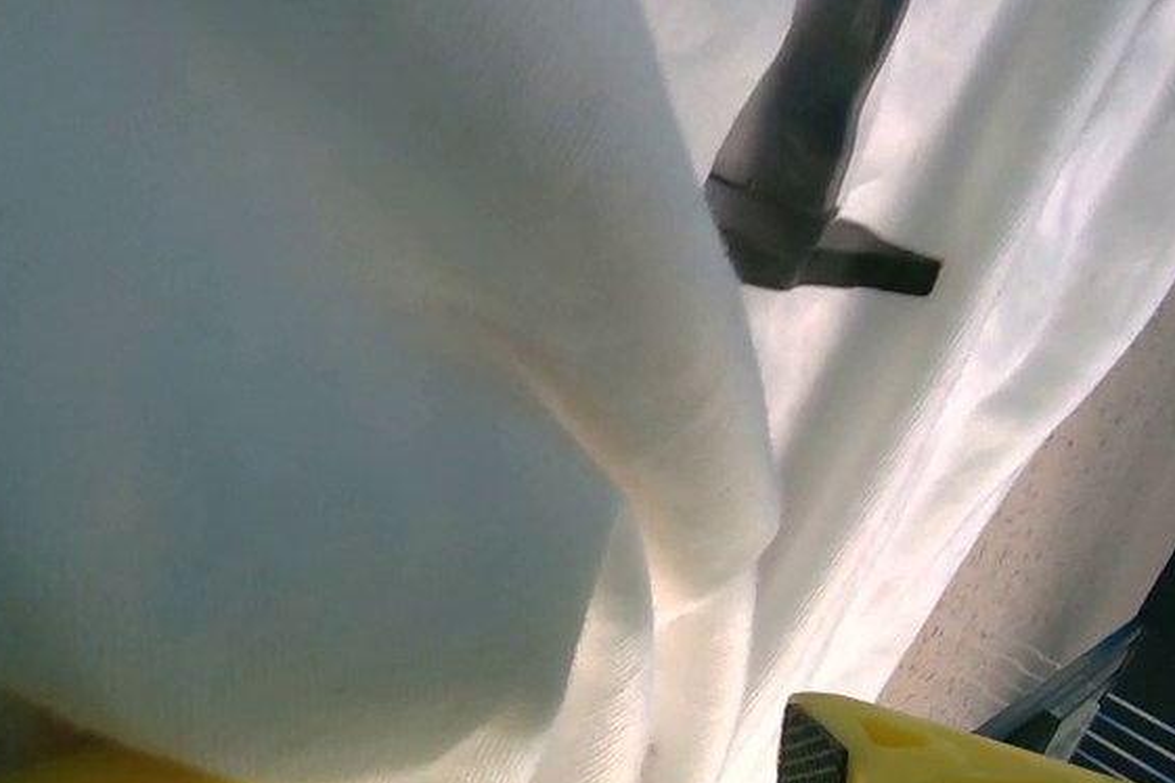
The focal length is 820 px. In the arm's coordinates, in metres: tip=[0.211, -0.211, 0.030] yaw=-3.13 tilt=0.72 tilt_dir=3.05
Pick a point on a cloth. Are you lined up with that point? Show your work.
Cloth: pixel (321, 444)
Where the gripper would land if lowered vertically: (552, 730)
Error right in the picture ~ -0.017 m
Error up in the picture ~ 0.040 m
Picture right, in the arm's axes = (cos(yaw), sin(yaw)) = (cos(-3.13), sin(-3.13)) = (-1.000, -0.012)
Picture up, in the arm's axes = (-sin(yaw), cos(yaw)) = (0.012, -1.000)
Move = error right * picture right + error up * picture up = -0.017 * (-1.000, -0.012) + 0.040 * (0.012, -1.000) = (0.017, -0.040) m
Goal = tip + move = (0.211, -0.211) + (0.017, -0.040) = (0.228, -0.251) m
Distance to move = sqrt(0.017**2 + (-0.040)**2) = 0.043 m
Lined up (within 0.02 m)? 0.043 >= 0.02, so no
